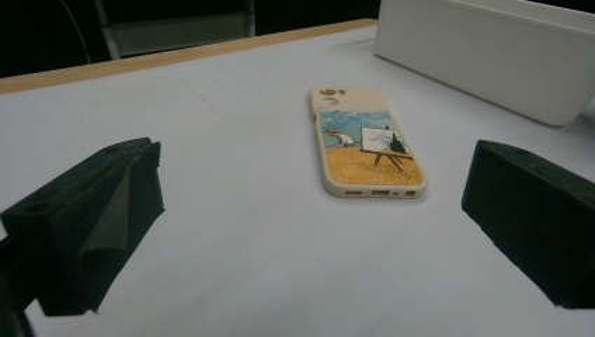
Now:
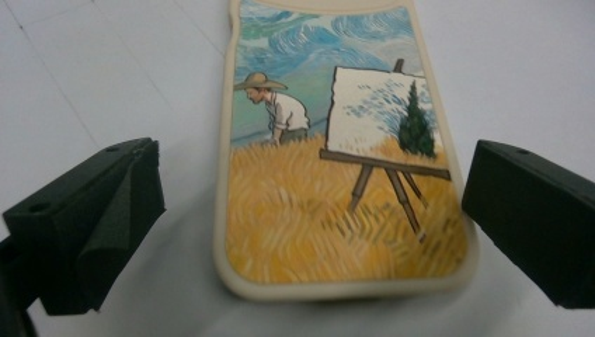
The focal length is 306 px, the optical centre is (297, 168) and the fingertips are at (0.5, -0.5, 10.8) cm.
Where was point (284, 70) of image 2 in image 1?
[340, 127]
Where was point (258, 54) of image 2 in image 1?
[329, 122]
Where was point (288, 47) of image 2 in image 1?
[340, 120]
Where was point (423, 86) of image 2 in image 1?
[397, 134]
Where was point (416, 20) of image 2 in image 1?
[392, 115]
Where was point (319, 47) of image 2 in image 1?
[353, 121]
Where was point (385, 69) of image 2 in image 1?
[381, 128]
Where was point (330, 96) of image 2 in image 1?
[360, 135]
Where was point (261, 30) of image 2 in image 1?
[328, 115]
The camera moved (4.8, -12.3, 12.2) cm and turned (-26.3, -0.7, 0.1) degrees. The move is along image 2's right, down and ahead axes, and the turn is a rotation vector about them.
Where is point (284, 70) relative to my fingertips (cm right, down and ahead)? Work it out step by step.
In image 1: (340, 127)
Lens distortion: small
Corrected for the turn = (340, 127) rotated by (26.3, 0.7, -0.1) degrees = (352, -38)
Shift in y = -38 - 70 = -108 px
Pixels from centre = -38 - 168 = -206 px
Depth = (focal length × move down - pixels from centre × move ahead) / shift = (306 × (-12.3) - (-206) × 12.2) / (-108) = (-3763.8 - (-2513.2)) / (-108) = -1250.6 / (-108) = 11.6 cm
Right of the camera = (x - centre x) × depth / focal length = (284 - 297) × 11.6 / 306 = -0.5 cm
Down from the camera = (y - centre y) × depth / focal length = (70 - 168) × 11.6 / 306 = -3.7 cm
Offset = (right, down, depth) - fingertips = (-0.5, -3.7, 11.6) - (0.5, -0.5, 10.8) = (-1.0, -3.2, 0.8) cm
If I closed now, would that point be between the fingertips? no
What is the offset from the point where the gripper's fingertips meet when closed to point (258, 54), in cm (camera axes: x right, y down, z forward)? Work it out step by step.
In image 1: (329, 122)
Lens distortion: small
Corrected for the turn = (329, 122) rotated by (26.3, 0.7, -0.1) degrees = (340, -45)
Shift in y = -45 - 54 = -99 px
Pixels from centre = -45 - 168 = -213 px
Depth = (focal length × move down - pixels from centre × move ahead) / shift = (306 × (-12.3) - (-213) × 12.2) / (-99) = (-3763.8 - (-2598.6)) / (-99) = -1165.2 / (-99) = 11.8 cm
Right of the camera = (x - centre x) × depth / focal length = (258 - 297) × 11.8 / 306 = -1.5 cm
Down from the camera = (y - centre y) × depth / focal length = (54 - 168) × 11.8 / 306 = -4.4 cm
Offset = (right, down, depth) - fingertips = (-1.5, -4.4, 11.8) - (0.5, -0.5, 10.8) = (-2.0, -3.9, 1.0) cm
If I closed now, would that point be between the fingertips? no
